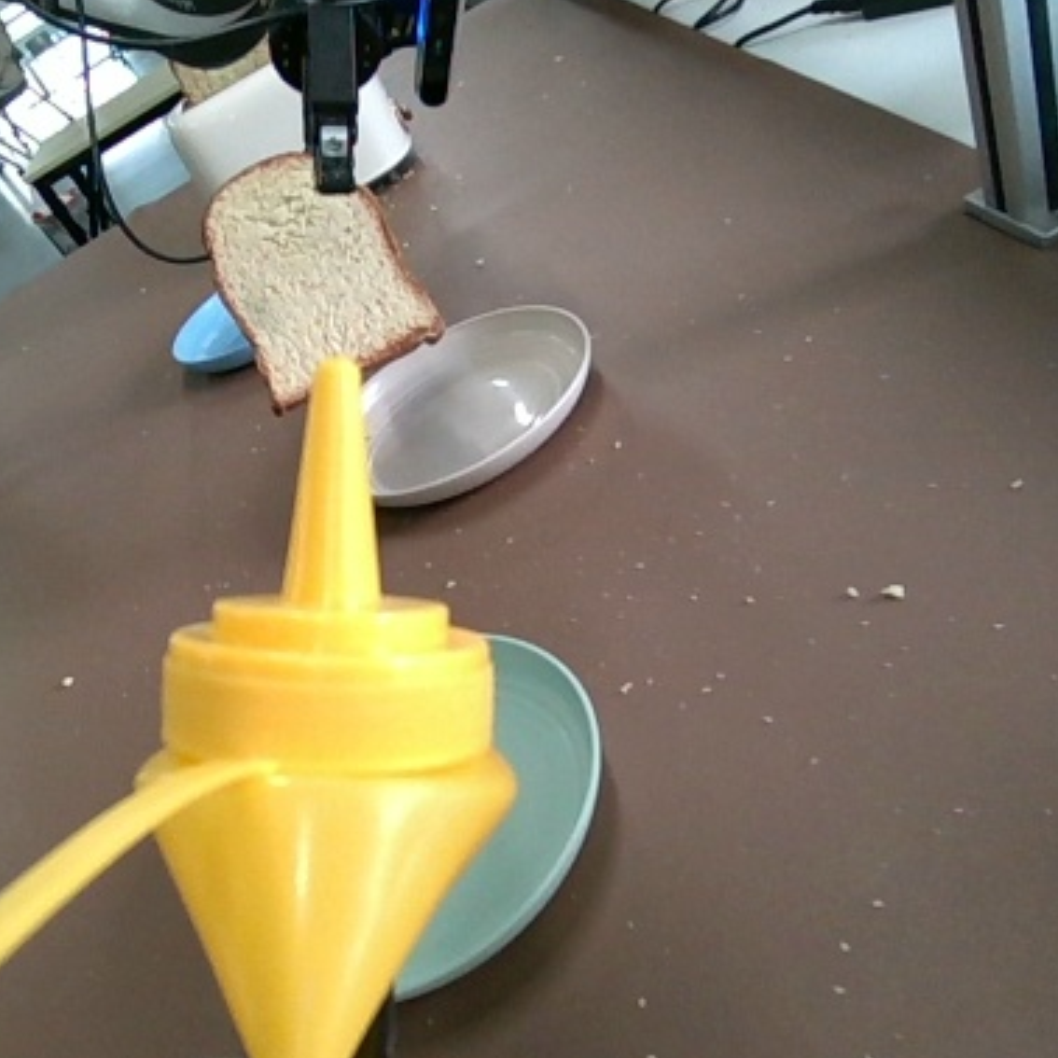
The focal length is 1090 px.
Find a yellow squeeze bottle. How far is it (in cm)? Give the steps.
Position in the image: (312, 869)
Edges: (171, 868), (513, 783)
Apparent size = √((513 − 171)² + (868 − 783)²) = 352 px
Actual size ≈ 4.1 cm
Depth = focal length × actual size / apparent size = 1090 × 4.1 / 352 = 12.7 cm
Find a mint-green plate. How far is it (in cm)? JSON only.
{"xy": [549, 734], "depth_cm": 49.1}
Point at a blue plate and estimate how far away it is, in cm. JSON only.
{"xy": [214, 348], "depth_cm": 103.3}
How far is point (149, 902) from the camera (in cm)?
55.7
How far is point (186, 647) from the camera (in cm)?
12.6
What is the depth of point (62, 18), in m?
0.590
